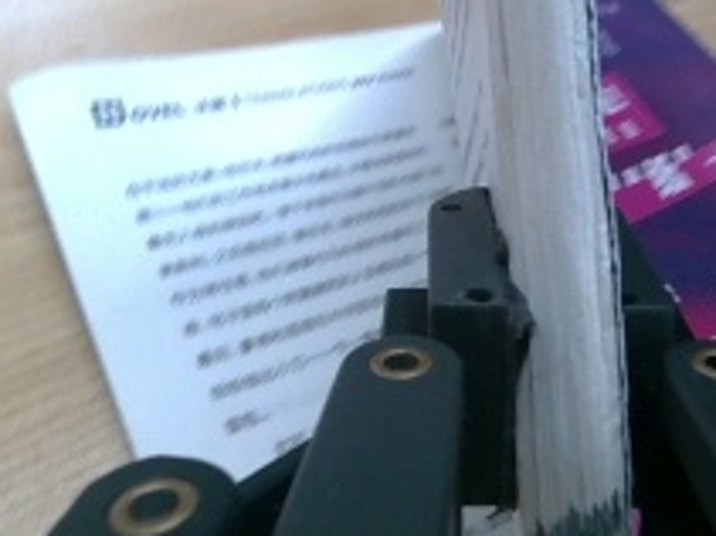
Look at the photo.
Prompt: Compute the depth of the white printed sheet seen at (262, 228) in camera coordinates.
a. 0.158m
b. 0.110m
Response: a.

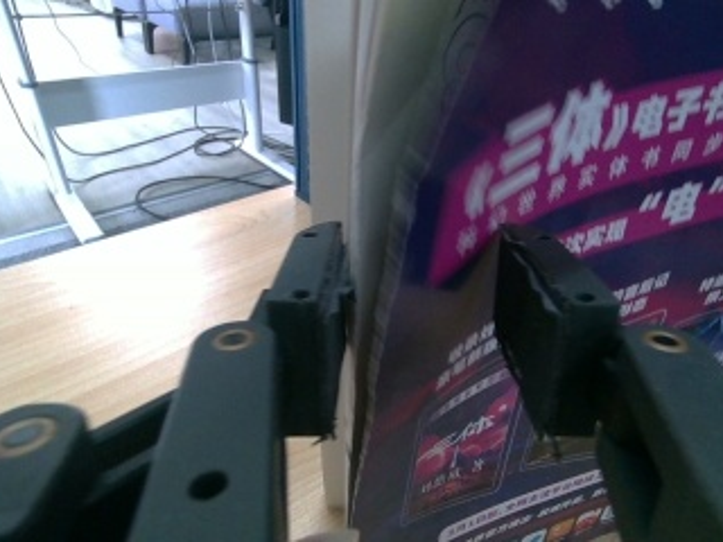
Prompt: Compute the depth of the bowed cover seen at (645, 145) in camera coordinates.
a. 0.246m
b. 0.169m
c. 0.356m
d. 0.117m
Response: d.

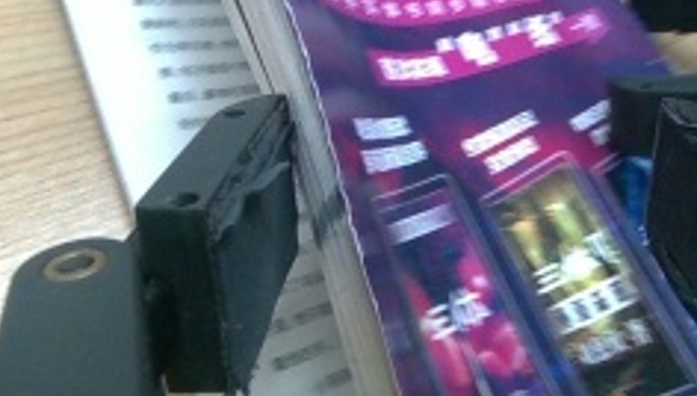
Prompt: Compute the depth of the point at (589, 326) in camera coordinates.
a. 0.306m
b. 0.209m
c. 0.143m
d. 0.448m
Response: c.

